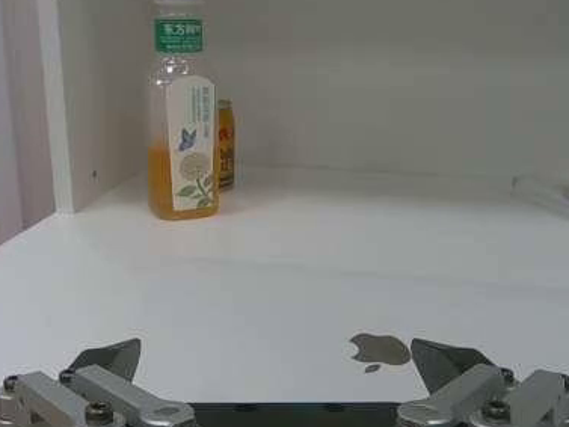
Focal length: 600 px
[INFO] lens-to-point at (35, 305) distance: 36.9cm
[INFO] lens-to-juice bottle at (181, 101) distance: 50.0cm
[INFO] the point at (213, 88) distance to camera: 51.1cm
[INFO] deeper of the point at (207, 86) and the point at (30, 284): the point at (207, 86)
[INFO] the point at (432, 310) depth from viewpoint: 36.9cm
